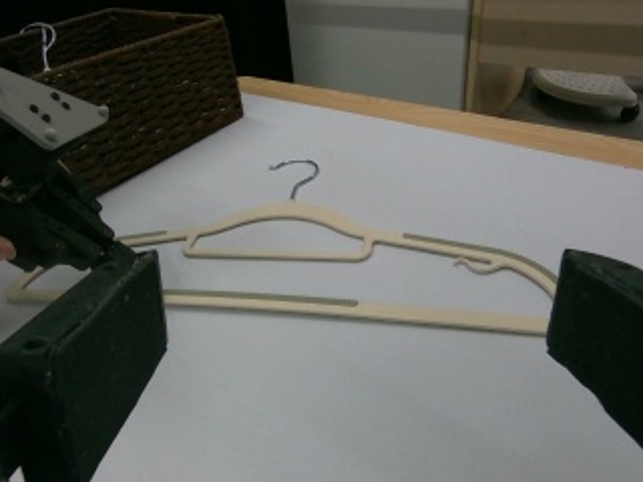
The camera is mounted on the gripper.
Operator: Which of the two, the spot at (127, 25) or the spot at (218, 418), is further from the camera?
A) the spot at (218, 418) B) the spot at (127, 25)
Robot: B) the spot at (127, 25)
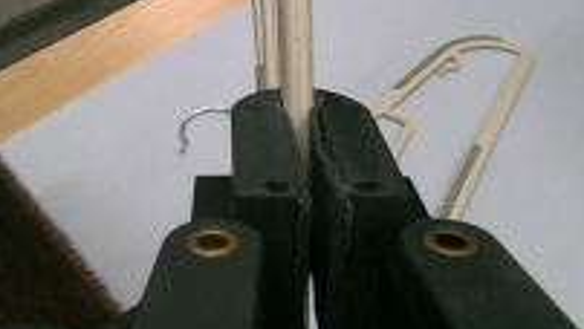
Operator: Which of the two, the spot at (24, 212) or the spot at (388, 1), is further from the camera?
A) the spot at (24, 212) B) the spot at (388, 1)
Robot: B) the spot at (388, 1)
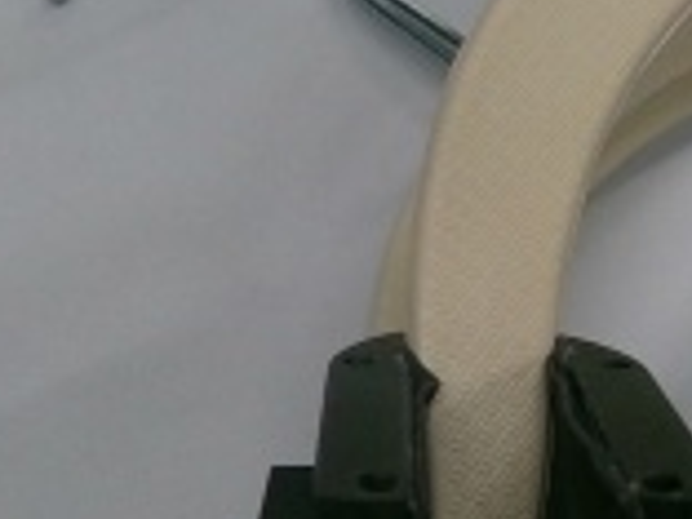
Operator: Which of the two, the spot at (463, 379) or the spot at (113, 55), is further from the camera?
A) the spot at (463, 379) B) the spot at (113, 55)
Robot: B) the spot at (113, 55)
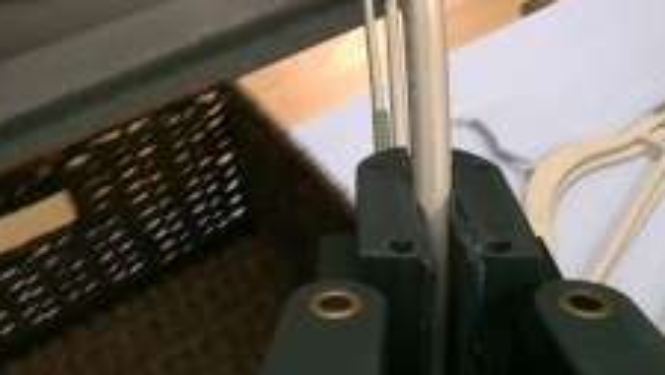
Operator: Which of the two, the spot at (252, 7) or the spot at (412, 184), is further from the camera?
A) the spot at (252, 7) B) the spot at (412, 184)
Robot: A) the spot at (252, 7)
